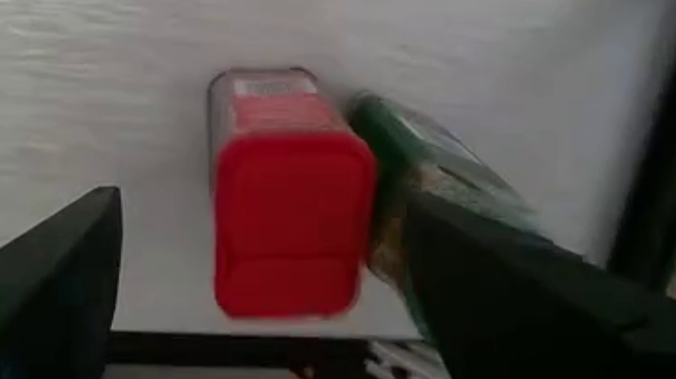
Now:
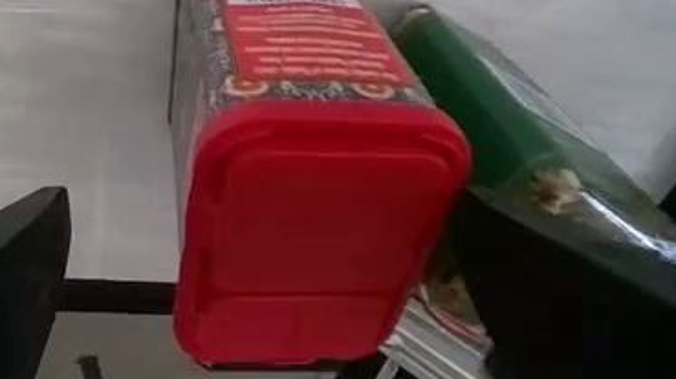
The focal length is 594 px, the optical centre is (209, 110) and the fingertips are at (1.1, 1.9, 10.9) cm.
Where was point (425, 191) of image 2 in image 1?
[351, 180]
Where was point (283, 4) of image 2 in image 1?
[269, 92]
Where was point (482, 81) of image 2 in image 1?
[398, 129]
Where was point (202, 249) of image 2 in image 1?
[225, 232]
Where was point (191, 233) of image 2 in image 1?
[218, 223]
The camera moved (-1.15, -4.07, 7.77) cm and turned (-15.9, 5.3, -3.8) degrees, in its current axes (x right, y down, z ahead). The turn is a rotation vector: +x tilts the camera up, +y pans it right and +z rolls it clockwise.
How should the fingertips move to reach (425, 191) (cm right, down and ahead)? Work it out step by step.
In image 1: (351, 180)
Lens distortion: small
With the camera's turn undone = (351, 180) rotated by (15.9, -5.3, 3.8) degrees = (295, 22)
Disparity in y = 22 − 191 = -169 px
Pixels from centre = 22 − 110 = -88 px
Depth = (focal length × move down − pixels from centre × move ahead) ÷ disparity = (594 × (-4.07) − (-88) × 7.77) ÷ (-169) = (-2417.58 − (-683.76)) ÷ (-169) = -1733.82 ÷ (-169) = 10.3 cm
Right of the camera = (x − centre x) × depth ÷ focal length = (425 − 209) × 10.3 ÷ 594 = 3.7 cm
Down from the camera = (y − centre y) × depth ÷ focal length = (191 − 110) × 10.3 ÷ 594 = 1.4 cm
From the fingertips = (right, down, depth) − fingertips = (3.7, 1.4, 10.3) − (1.1, 1.9, 10.9) = (2.6, -0.5, -0.6) cm
Between the fingers? maybe
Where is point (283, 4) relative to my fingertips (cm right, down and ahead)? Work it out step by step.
In image 1: (269, 92)
Lens distortion: small
With the camera's turn undone = (269, 92) rotated by (15.9, -5.3, 3.8) degrees = (222, -76)
Disparity in y = -76 − 4 = -80 px
Pixels from centre = -76 − 110 = -186 px
Depth = (focal length × move down − pixels from centre × move ahead) ÷ disparity = (594 × (-4.07) − (-186) × 7.77) ÷ (-80) = (-2417.58 − (-1445.22)) ÷ (-80) = -972.36 ÷ (-80) = 12.2 cm
Right of the camera = (x − centre x) × depth ÷ focal length = (283 − 209) × 12.2 ÷ 594 = 1.5 cm
Down from the camera = (y − centre y) × depth ÷ focal length = (4 − 110) × 12.2 ÷ 594 = -2.2 cm
From the fingertips = (right, down, depth) − fingertips = (1.5, -2.2, 12.2) − (1.1, 1.9, 10.9) = (0.4, -4.1, 1.3) cm
Between the fingers? no
